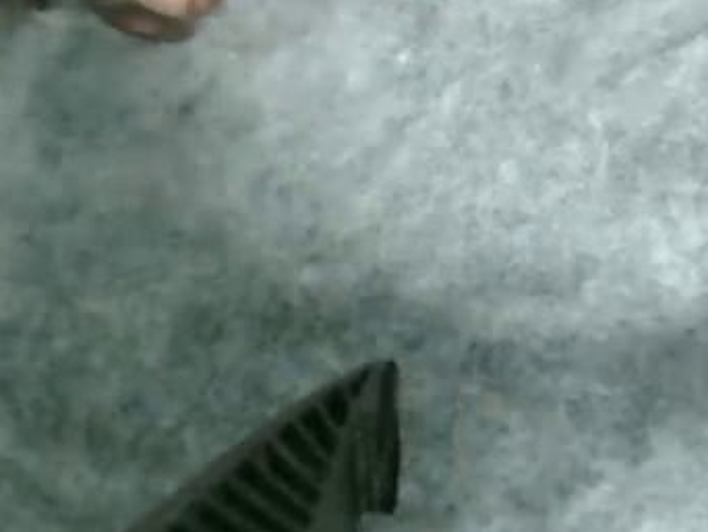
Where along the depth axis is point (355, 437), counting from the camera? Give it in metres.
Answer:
0.114 metres
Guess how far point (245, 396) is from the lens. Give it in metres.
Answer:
0.139 metres
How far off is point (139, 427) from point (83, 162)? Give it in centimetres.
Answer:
4.0 centimetres
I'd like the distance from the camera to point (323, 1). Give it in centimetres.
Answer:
14.5 centimetres
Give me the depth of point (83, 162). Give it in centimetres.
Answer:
14.6 centimetres
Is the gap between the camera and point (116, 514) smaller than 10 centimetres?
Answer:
no
